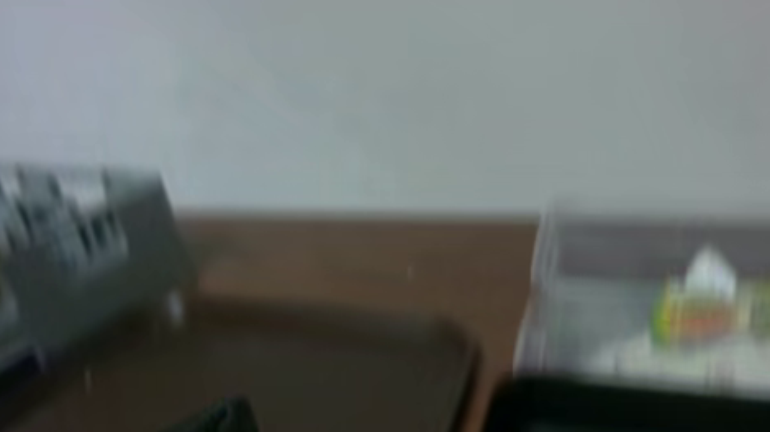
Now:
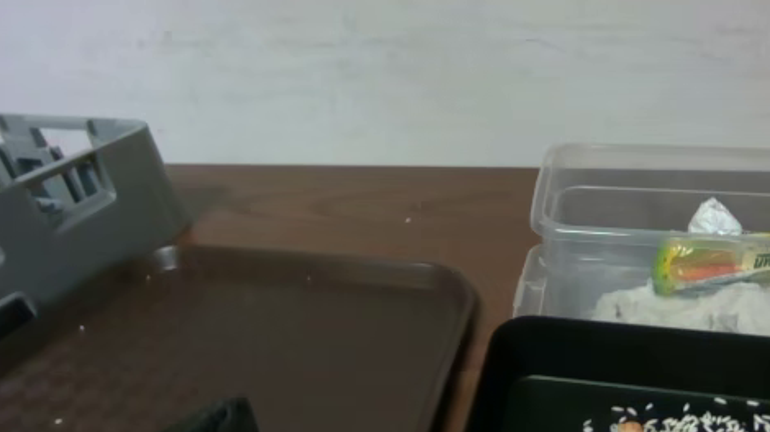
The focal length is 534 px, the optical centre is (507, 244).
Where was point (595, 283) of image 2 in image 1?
[594, 334]
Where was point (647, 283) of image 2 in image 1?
[645, 333]
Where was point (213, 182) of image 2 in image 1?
[221, 232]
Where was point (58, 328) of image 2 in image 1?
[65, 378]
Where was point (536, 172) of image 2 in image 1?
[537, 224]
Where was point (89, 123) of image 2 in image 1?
[104, 176]
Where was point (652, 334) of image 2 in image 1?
[651, 385]
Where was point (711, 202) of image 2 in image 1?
[708, 249]
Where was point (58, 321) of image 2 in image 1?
[65, 372]
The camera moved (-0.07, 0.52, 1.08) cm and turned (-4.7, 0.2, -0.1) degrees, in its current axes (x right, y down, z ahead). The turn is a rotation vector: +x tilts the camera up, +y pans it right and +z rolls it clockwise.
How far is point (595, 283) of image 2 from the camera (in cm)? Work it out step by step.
Same point in image 1: (594, 334)
Lens distortion: small
Without the rotation = (594, 334) rotated by (4.7, -0.2, 0.1) degrees = (591, 290)
Disparity in y = 290 - 283 = 7 px, too small to triangulate
Estimated depth ~ 39.5 cm
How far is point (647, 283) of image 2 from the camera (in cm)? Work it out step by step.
Same point in image 1: (645, 333)
Lens distortion: small
Without the rotation = (645, 333) rotated by (4.7, -0.2, 0.1) degrees = (642, 289)
Disparity in y = 289 - 283 = 6 px, too small to triangulate
Estimated depth ~ 38.0 cm
